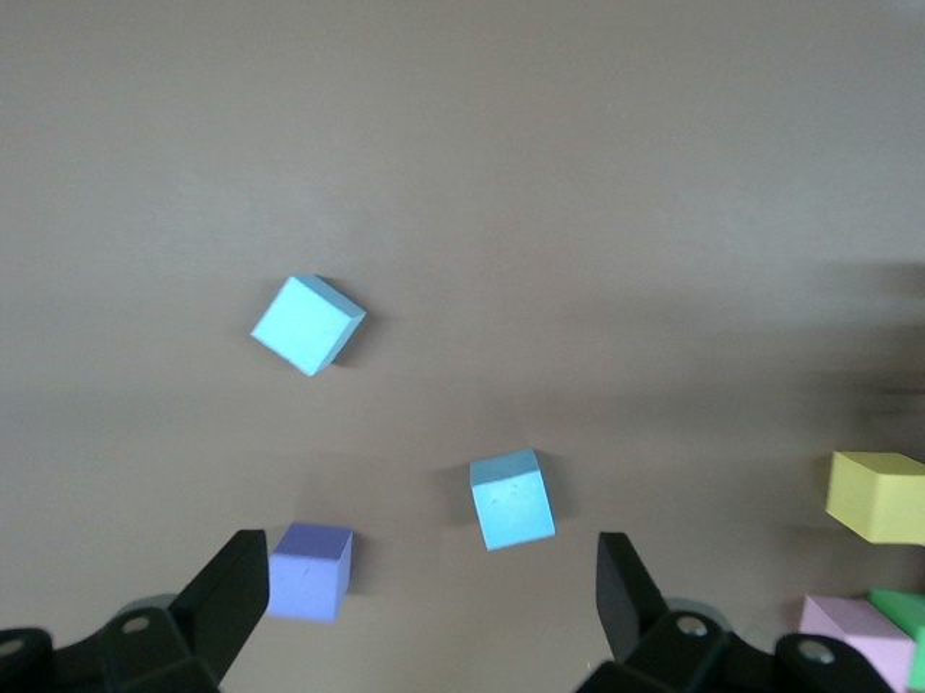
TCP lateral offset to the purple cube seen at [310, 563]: 12.7 centimetres left
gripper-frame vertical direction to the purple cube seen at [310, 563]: down
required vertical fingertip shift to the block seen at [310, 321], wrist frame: 6.2 centimetres up
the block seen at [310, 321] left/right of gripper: left
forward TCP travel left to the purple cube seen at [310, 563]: 31.1 centimetres
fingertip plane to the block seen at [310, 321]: 29.3 centimetres
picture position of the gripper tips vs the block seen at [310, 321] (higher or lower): lower
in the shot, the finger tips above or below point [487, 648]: above
